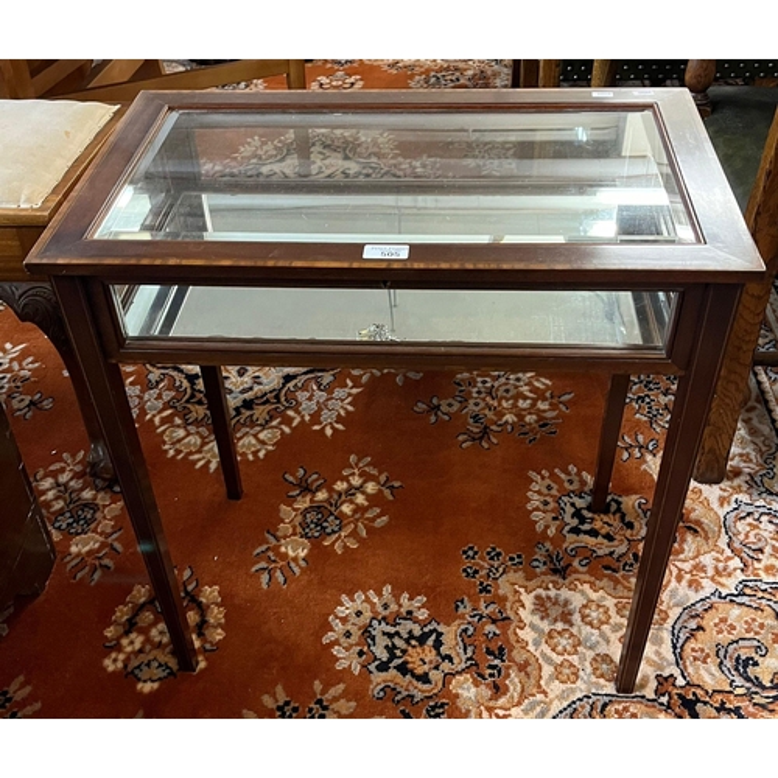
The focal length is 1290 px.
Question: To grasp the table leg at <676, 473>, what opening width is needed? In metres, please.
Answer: 0.03

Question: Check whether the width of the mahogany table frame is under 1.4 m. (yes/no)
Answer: yes

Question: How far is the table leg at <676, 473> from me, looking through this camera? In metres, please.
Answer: 1.31

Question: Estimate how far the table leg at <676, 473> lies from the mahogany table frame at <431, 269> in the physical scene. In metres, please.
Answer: 0.34

